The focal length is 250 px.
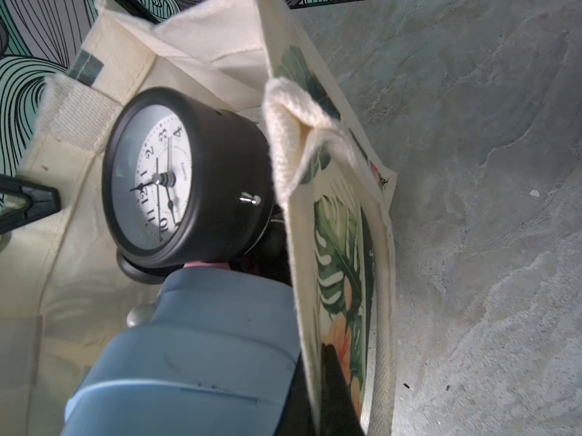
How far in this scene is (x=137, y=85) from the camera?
18.0cm

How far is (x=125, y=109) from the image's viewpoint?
0.433 ft

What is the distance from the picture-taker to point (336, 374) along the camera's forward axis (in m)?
0.076

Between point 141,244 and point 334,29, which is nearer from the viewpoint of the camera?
point 141,244

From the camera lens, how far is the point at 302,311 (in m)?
0.069

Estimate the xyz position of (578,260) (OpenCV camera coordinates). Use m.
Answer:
(0.286, 0.040, 0.222)

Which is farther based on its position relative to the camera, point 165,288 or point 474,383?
point 474,383

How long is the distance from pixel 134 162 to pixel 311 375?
0.127m

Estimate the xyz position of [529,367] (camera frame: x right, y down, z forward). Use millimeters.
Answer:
(233, 136, 224)

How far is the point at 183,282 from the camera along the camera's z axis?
0.127m

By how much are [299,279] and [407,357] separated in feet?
0.888

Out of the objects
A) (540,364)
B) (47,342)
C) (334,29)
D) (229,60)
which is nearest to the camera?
(229,60)

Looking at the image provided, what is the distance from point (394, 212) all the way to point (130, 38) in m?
0.291

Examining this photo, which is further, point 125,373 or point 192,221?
point 192,221

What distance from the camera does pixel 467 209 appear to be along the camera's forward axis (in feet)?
0.897

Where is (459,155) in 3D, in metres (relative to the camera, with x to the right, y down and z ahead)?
(0.207, -0.071, 0.287)

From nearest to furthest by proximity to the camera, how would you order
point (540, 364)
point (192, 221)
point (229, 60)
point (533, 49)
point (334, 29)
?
point (192, 221) < point (229, 60) < point (540, 364) < point (533, 49) < point (334, 29)

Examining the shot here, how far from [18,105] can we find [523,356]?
894 millimetres

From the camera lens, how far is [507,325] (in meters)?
0.237

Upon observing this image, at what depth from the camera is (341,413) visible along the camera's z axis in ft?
0.206

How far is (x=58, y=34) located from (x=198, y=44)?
63.0 cm

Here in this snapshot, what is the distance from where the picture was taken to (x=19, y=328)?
0.188 m

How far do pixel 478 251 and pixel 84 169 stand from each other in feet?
1.211
